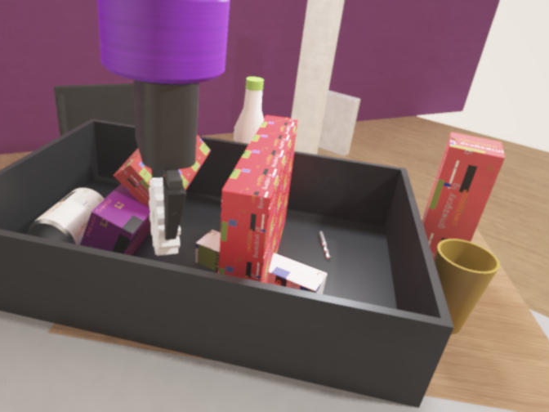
(1) Tell me how much more distant point 309,31 is than point 212,320. (in cm)
Solution: 177.8 centimeters
(2) The box at 257,201 or the cup at 461,279, farther from camera?
Solution: The cup
(3) Point 304,345 closer than 72 centimeters to the lens? (yes/no)
Solution: Yes
(4) Figure out whether point 237,184 or point 158,209 is nearer the camera.
Solution: Point 158,209
(5) Please give distance of point 237,184 from the box at 257,201. (in cm)
Solution: 3.4 centimeters
(6) Depth check: which is nearer the camera, point 362,383 or point 126,223?
Solution: Point 362,383
(7) How far are the cup at 461,279 and point 362,383 from each other, in cm?
Solution: 17.9 centimeters
